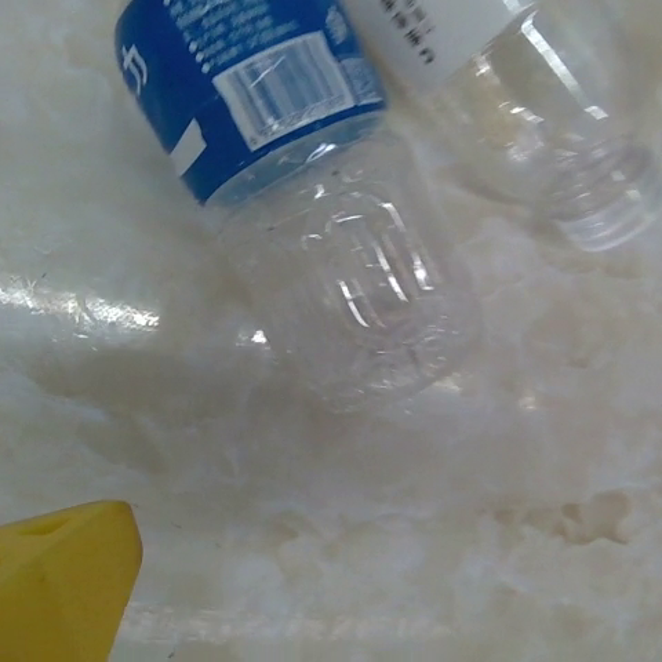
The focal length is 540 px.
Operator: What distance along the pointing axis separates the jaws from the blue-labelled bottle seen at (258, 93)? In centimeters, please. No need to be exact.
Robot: 7
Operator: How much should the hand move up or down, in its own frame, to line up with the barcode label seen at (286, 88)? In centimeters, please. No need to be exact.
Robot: up by 7
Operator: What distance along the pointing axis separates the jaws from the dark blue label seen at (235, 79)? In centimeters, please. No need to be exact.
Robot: 7
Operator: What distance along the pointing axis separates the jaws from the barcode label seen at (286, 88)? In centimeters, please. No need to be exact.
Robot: 7
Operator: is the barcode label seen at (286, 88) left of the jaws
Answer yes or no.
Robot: yes
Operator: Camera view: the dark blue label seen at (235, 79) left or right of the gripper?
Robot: left
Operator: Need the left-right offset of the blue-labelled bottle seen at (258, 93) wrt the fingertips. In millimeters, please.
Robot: left by 36
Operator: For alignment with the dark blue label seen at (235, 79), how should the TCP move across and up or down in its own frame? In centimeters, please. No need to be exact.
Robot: left by 4 / up by 7
